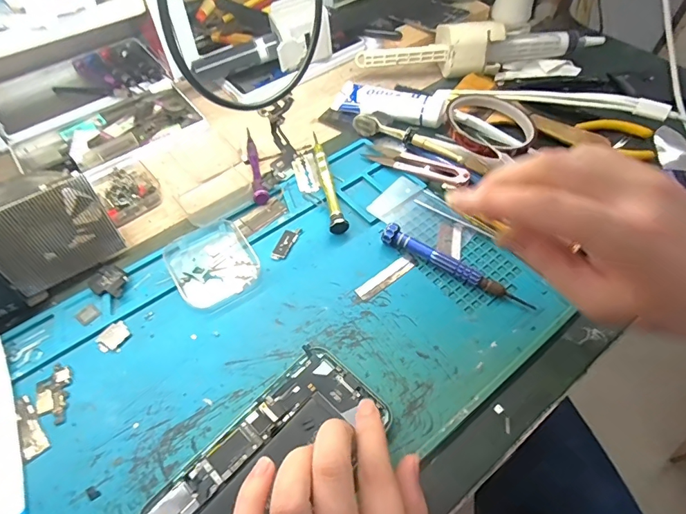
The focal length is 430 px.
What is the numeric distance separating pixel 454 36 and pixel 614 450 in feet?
3.40

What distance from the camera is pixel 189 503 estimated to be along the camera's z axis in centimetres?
24.7

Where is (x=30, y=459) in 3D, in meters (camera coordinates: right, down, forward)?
(-0.194, 0.126, 0.264)

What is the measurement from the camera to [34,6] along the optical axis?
37.8 cm

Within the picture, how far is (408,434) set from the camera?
275 mm

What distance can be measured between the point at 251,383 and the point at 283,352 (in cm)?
3.0

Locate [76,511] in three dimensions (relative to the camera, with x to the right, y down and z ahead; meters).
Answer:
(-0.155, 0.148, 0.248)

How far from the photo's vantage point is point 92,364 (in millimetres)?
298

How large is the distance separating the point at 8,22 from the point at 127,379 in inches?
13.39

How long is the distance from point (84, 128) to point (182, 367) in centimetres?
29.9

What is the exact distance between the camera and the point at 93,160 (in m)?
0.42

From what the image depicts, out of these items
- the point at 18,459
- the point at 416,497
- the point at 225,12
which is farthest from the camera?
the point at 225,12

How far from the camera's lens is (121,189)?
38.1 centimetres

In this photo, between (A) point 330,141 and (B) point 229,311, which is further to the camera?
(A) point 330,141

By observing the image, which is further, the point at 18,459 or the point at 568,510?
the point at 568,510

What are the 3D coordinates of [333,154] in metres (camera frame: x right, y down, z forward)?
(-0.010, -0.101, 0.425)

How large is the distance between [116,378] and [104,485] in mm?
66

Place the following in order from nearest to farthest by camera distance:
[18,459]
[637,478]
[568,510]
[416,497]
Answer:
[416,497], [18,459], [568,510], [637,478]

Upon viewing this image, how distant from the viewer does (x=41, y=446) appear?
268mm

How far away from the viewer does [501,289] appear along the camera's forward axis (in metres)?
0.33

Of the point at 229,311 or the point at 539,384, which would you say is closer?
the point at 539,384

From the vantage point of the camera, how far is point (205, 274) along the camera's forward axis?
0.34 m

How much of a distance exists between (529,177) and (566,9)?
466mm
